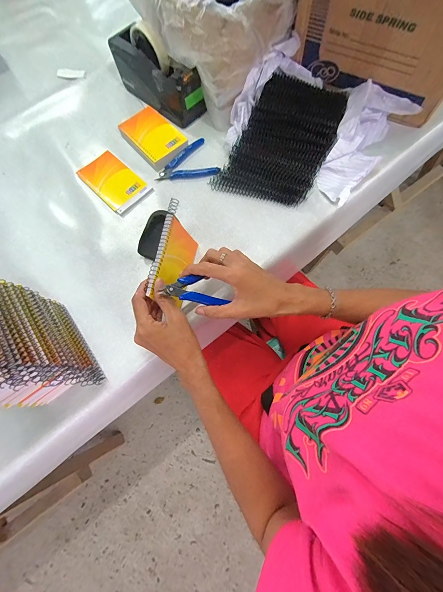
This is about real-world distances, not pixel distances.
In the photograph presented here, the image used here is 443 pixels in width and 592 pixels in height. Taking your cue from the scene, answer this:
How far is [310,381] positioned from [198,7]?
0.54m

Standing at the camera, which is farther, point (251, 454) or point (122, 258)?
point (122, 258)

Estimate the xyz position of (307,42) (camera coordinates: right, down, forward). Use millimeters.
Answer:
(152, -444, 484)

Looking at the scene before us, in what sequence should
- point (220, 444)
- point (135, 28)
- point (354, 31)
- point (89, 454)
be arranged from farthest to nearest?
point (89, 454) > point (135, 28) > point (354, 31) > point (220, 444)

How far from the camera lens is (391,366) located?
0.796ft

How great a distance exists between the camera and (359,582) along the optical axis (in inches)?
6.00

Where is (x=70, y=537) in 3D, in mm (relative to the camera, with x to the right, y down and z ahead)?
(-533, 855, 976)

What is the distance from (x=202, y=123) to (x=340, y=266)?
36.86 inches

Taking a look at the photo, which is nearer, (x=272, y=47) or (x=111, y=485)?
(x=272, y=47)

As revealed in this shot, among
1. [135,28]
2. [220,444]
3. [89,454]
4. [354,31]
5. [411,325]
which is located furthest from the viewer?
[89,454]

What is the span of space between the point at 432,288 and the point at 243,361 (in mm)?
1040

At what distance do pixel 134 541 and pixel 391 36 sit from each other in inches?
58.50

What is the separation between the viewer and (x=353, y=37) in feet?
1.47

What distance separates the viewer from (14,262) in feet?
1.59

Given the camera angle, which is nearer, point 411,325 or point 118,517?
point 411,325

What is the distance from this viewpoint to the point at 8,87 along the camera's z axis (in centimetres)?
62.7

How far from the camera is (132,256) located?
474 mm

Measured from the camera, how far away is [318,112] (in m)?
0.49

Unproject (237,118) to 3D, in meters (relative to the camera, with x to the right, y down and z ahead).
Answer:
(0.030, -0.336, 0.523)

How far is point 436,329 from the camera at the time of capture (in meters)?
0.23

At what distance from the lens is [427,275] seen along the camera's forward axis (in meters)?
1.18

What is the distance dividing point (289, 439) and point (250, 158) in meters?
0.45

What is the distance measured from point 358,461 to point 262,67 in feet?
1.98
